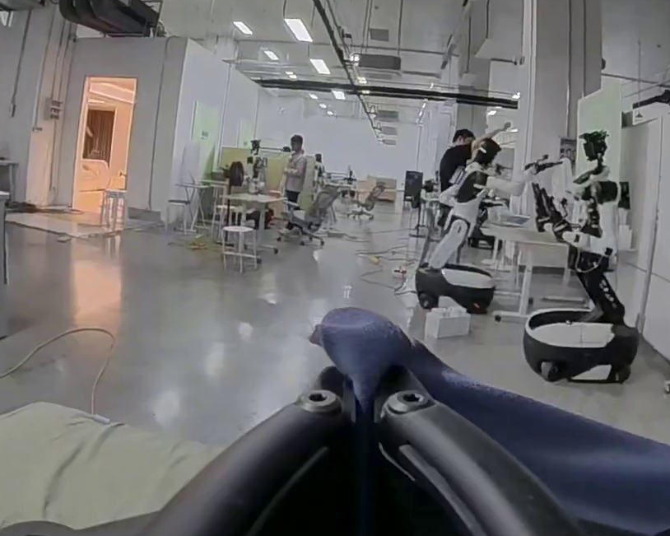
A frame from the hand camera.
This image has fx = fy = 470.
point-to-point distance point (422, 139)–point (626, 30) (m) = 3.8
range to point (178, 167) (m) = 6.8
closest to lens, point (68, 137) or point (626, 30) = point (626, 30)
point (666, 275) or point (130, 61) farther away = point (130, 61)
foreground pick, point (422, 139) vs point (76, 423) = point (76, 423)
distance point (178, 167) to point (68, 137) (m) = 2.1
